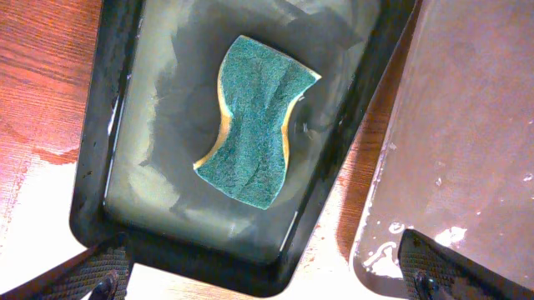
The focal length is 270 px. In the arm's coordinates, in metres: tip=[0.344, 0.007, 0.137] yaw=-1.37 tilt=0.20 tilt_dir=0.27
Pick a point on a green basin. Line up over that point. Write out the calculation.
Green basin: pixel (117, 125)
Going straight down, the gripper lands at: (269, 155)
Gap right in the image ≈ -0.130 m
Gap up in the image ≈ 0.018 m
Image right, in the arm's axes = (cos(yaw), sin(yaw)) = (cos(-1.37), sin(-1.37)) = (0.199, -0.980)
Image up, in the arm's axes = (-sin(yaw), cos(yaw)) = (0.980, 0.199)
Move = gap right · image right + gap up · image up = -0.130 · (0.199, -0.980) + 0.018 · (0.980, 0.199) = (-0.008, 0.131) m
Goal = tip + move = (0.344, 0.007) + (-0.008, 0.131) = (0.336, 0.138) m
Distance to move = √((-0.008)² + 0.131²) = 0.131 m
Lined up before moving (within 0.02 m)? 0.131 ≥ 0.02, so no
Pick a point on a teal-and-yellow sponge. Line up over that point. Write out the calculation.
Teal-and-yellow sponge: pixel (254, 125)
Going straight down, the gripper lands at: (269, 155)
Gap right in the image ≈ -0.012 m
Gap up in the image ≈ 0.023 m
Image right, in the arm's axes = (cos(yaw), sin(yaw)) = (cos(-1.37), sin(-1.37)) = (0.199, -0.980)
Image up, in the arm's axes = (-sin(yaw), cos(yaw)) = (0.980, 0.199)
Move = gap right · image right + gap up · image up = -0.012 · (0.199, -0.980) + 0.023 · (0.980, 0.199) = (0.020, 0.016) m
Goal = tip + move = (0.344, 0.007) + (0.020, 0.016) = (0.364, 0.023) m
Distance to move = √(0.020² + 0.016²) = 0.026 m
Lined up before moving (within 0.02 m)? 0.026 ≥ 0.02, so no
